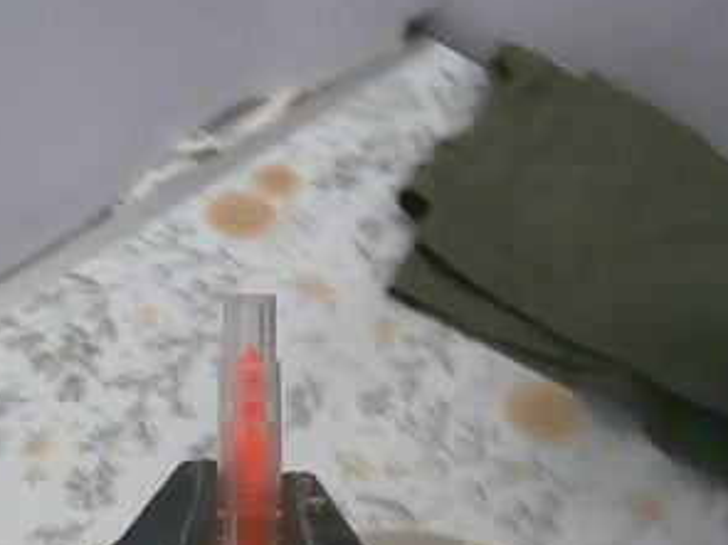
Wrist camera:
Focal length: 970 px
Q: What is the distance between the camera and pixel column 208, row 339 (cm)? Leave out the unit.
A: 49.2
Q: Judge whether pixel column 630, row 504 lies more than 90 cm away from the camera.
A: nope
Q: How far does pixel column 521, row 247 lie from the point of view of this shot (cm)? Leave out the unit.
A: 54.4
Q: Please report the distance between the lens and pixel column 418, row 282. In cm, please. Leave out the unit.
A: 53.8
